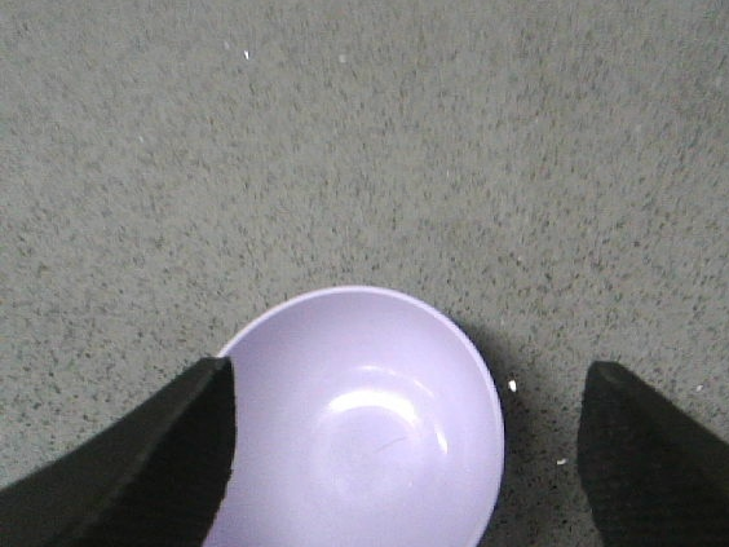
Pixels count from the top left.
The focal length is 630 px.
The side offset from the fingertips to the bowl at column 361, row 475 works out to two centimetres to the left.
As shown by the wrist cam, the gripper reaches the bowl at column 361, row 475 in aim by moving down.
Projected onto the approach axis, the distance from the fingertips to the bowl at column 361, row 475 comes to thirteen centimetres.
